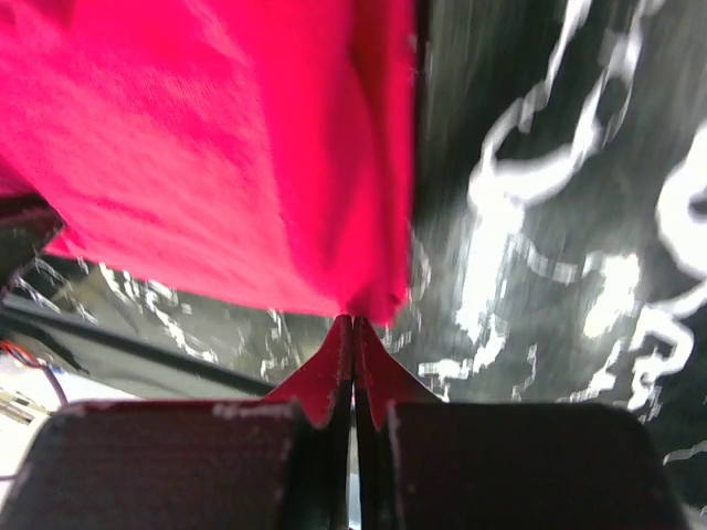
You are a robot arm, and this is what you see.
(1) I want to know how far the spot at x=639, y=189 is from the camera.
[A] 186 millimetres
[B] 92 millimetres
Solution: B
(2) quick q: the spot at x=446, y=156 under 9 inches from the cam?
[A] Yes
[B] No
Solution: A
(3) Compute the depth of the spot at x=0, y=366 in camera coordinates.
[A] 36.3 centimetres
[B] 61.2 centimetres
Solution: B
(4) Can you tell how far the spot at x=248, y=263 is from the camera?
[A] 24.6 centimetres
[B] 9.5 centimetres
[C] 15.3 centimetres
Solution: C
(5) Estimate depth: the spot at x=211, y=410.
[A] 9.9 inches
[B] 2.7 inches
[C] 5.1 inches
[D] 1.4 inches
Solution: D
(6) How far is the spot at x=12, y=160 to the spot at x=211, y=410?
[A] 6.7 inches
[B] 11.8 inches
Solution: A
